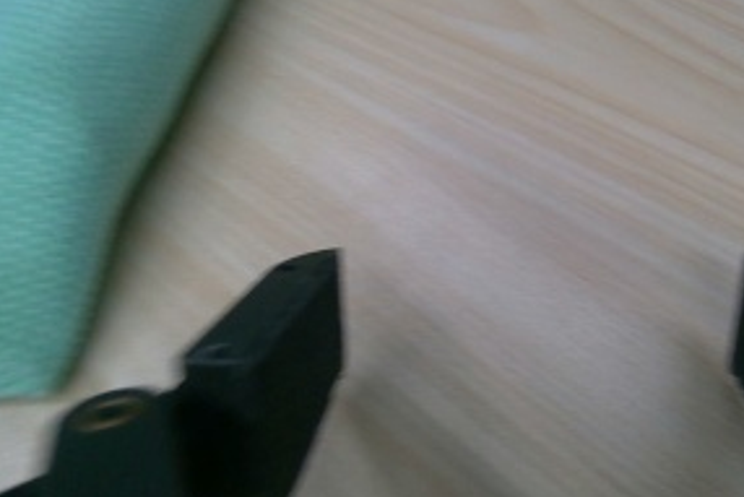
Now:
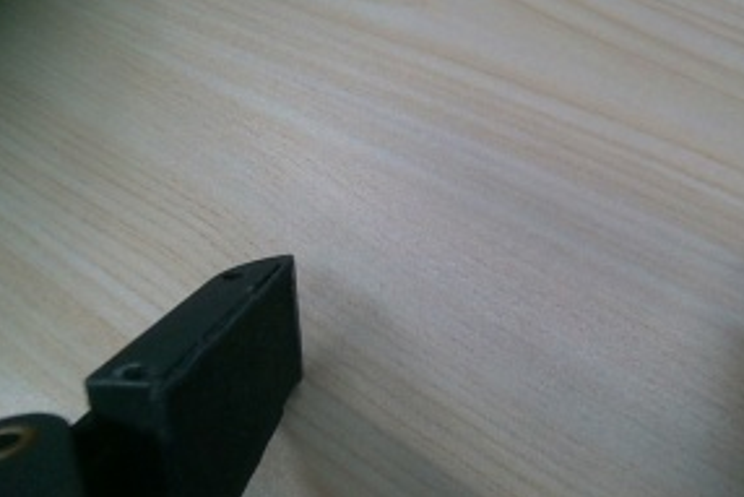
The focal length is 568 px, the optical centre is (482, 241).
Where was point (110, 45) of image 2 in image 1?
[247, 54]
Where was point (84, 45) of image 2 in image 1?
[225, 53]
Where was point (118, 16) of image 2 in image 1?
[254, 28]
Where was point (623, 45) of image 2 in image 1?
[722, 75]
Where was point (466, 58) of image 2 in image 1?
[571, 81]
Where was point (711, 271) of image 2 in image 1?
out of view
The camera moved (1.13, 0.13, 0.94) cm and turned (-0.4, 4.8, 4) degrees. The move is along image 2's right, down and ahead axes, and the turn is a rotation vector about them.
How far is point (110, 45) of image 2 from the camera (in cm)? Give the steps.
In image 1: (247, 54)
Lens distortion: small
With the camera's turn undone = (247, 54) rotated by (0.4, -4.8, -4) degrees = (175, 61)
Disparity in x = 175 - 110 = 65 px
Pixels from centre = 175 - 482 = -307 px
Depth = (focal length · move right - pixels from centre · move ahead) / disparity = (568 · 1.13 - (-307) · 0.94) / 65 = (641.84 - (-288.58)) / 65 = 930.42 / 65 = 14.3 cm
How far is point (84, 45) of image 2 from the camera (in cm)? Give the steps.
In image 1: (225, 53)
Lens distortion: small
With the camera's turn undone = (225, 53) rotated by (0.4, -4.8, -4) degrees = (151, 61)
Disparity in x = 151 - 84 = 67 px
Pixels from centre = 151 - 482 = -331 px
Depth = (focal length · move right - pixels from centre · move ahead) / disparity = (568 · 1.13 - (-331) · 0.94) / 67 = (641.84 - (-311.14)) / 67 = 952.98 / 67 = 14.2 cm
